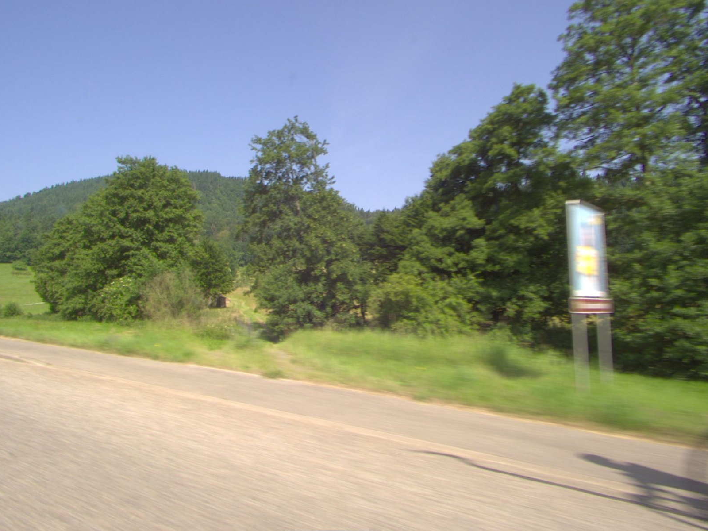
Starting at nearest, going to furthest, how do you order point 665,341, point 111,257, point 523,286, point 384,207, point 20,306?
point 665,341 < point 523,286 < point 384,207 < point 111,257 < point 20,306

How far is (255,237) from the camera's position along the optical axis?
128 feet

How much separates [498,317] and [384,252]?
915cm

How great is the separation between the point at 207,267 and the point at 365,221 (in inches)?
1681

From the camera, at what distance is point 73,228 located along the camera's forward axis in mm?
52531

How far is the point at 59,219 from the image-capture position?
60344mm

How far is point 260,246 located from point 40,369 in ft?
93.8

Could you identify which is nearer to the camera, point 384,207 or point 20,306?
point 384,207

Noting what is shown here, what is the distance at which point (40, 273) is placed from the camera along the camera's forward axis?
57829 mm

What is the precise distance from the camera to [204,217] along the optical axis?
53.1 meters

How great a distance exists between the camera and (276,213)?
38.7 m

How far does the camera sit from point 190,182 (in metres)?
53.0

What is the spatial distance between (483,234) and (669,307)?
1165cm

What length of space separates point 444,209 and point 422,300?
21.5 ft

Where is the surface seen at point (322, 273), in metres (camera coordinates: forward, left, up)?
(33.85, 2.46, -0.58)

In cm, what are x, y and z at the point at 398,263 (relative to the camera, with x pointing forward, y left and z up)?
(3219, -321, 14)

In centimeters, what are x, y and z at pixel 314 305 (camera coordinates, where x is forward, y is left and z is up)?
(3472, 315, -308)

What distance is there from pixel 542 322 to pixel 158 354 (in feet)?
84.3

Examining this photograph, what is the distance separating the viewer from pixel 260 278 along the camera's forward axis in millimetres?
33790

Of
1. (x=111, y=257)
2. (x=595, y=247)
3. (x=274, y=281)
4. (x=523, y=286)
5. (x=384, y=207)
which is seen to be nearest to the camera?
(x=595, y=247)

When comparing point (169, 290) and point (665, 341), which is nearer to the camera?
point (665, 341)

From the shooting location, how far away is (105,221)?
53.7 meters

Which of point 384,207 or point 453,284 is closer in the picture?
point 453,284
